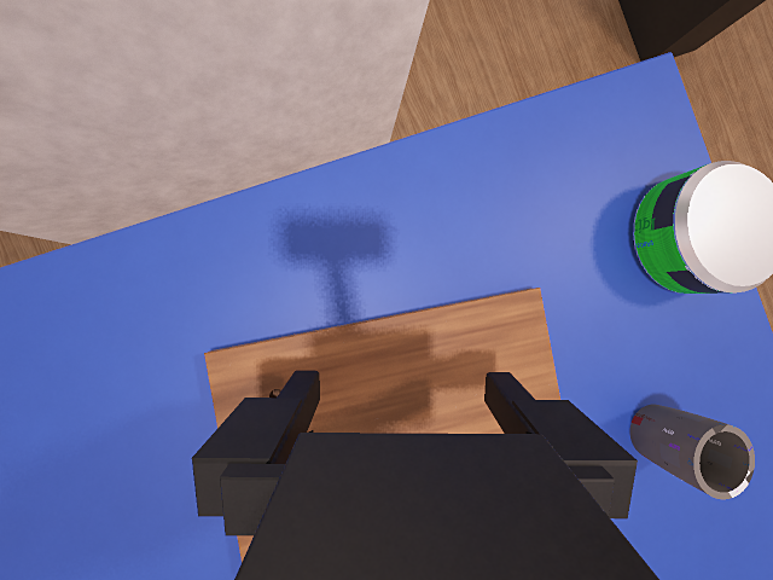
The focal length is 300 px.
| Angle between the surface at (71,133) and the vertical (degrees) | 0 |
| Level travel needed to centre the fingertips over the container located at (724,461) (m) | 0.196 |
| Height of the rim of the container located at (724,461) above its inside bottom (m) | 0.037 |
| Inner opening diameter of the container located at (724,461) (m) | 0.035 |
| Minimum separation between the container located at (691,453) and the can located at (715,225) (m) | 0.079 |
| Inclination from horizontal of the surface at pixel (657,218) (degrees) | 90 |
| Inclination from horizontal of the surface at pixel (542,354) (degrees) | 0 |
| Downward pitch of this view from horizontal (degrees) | 82 |
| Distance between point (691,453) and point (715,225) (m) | 0.138 |
